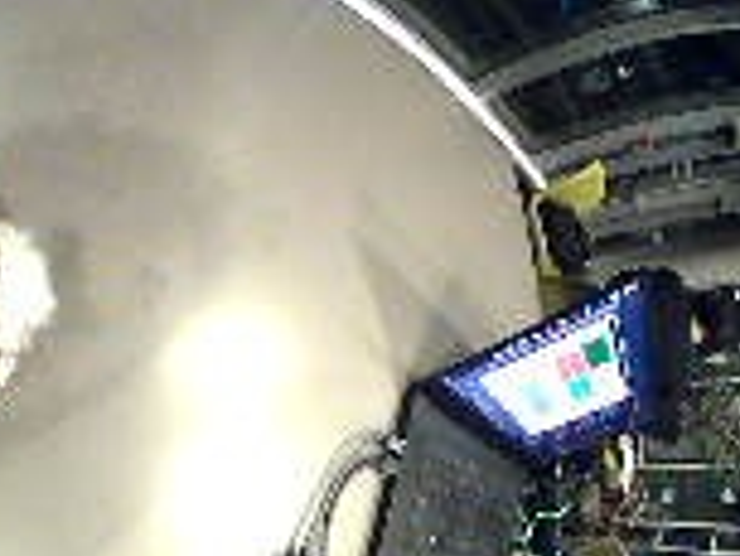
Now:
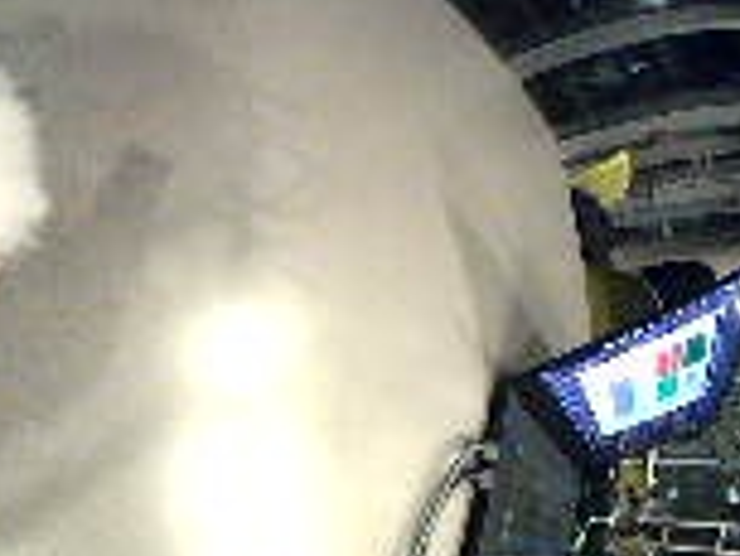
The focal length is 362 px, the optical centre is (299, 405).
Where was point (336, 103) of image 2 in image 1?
[256, 172]
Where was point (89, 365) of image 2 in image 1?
[75, 376]
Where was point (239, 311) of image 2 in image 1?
[172, 340]
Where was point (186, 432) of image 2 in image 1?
[135, 418]
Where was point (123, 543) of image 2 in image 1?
[94, 487]
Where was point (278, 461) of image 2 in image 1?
[200, 440]
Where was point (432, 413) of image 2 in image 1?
[336, 410]
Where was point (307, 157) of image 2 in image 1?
[227, 223]
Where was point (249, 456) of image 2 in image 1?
[178, 436]
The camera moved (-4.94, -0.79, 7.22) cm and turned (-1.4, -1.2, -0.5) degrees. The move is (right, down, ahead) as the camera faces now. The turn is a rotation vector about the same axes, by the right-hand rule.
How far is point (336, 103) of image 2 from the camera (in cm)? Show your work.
Match in image 1: (256, 172)
Lens distortion: too large to triangulate
Depth by eye ≈ 17.8 cm
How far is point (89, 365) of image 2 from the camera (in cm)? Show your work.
Match in image 1: (75, 376)
Lens distortion: too large to triangulate
Depth by eye ≈ 10.9 cm
